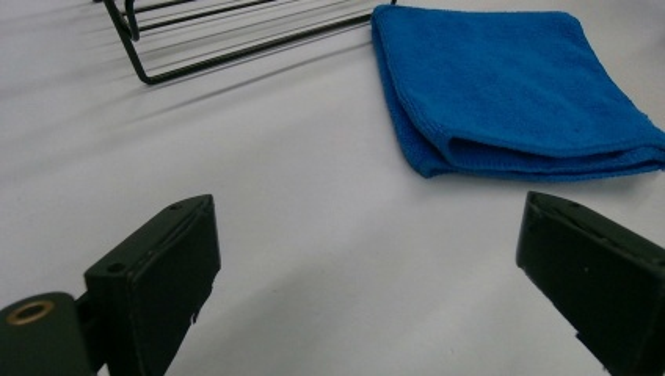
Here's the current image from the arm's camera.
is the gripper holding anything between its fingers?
no, there's nothing between its fingers.

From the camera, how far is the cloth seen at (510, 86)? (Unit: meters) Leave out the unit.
0.213

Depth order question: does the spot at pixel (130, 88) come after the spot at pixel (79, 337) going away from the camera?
yes

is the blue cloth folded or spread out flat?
folded up

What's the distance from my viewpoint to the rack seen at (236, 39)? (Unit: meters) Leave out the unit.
0.233

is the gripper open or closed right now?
it's open

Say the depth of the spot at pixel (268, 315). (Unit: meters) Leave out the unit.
0.132

